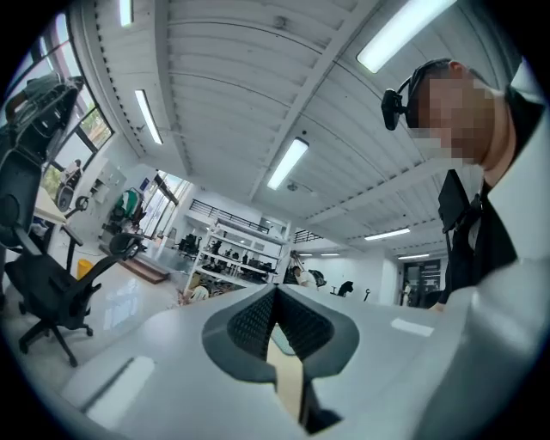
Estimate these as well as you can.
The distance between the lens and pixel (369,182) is 1.99 m.
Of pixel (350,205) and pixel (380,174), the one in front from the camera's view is pixel (380,174).
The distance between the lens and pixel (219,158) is 2.54 m.
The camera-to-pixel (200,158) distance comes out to 2.65 m.
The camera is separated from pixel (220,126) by 1.78 m.
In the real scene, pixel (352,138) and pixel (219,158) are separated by 2.51 m, point to point.
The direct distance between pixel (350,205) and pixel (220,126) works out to 2.93 m.
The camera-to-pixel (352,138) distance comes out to 1.42 m.
